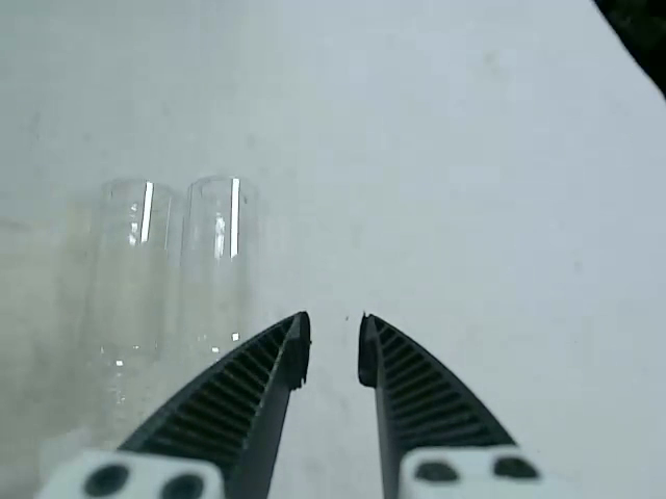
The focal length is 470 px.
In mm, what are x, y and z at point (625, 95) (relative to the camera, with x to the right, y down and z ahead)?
(255, -139, 423)

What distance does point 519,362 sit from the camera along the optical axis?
0.950 feet

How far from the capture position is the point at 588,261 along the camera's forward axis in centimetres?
33.4

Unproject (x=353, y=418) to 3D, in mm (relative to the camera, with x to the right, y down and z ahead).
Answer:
(6, 88, 245)

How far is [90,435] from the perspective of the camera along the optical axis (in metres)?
0.212

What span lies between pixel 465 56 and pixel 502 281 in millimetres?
197

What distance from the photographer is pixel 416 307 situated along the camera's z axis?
284 millimetres

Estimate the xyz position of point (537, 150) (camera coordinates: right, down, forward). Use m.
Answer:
(0.152, -0.078, 0.366)

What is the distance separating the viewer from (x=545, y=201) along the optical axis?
34.8cm

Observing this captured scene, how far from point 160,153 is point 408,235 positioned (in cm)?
16.0

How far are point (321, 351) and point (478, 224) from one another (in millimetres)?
146

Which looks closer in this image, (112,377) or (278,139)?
(112,377)

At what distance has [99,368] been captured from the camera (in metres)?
0.224

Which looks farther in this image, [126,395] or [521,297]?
[521,297]

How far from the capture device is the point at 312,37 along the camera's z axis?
354 mm

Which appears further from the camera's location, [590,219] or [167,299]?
[590,219]

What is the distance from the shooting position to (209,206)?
27.2 cm

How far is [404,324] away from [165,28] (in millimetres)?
256

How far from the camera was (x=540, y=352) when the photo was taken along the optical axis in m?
0.296

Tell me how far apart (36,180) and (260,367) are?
0.215 metres

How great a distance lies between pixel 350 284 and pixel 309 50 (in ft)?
0.606
